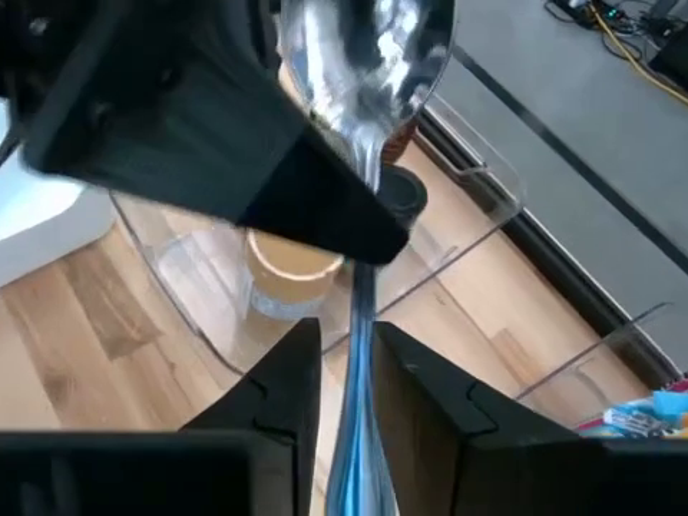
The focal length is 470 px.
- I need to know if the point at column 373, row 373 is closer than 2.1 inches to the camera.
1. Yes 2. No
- 2
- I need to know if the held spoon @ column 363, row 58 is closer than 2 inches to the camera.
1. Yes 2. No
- 2
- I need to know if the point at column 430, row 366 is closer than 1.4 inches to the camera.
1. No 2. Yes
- 1
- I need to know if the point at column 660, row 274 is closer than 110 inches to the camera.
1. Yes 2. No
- 1
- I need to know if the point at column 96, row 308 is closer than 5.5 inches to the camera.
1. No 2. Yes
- 1
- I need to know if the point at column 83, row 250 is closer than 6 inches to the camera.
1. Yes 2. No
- 2
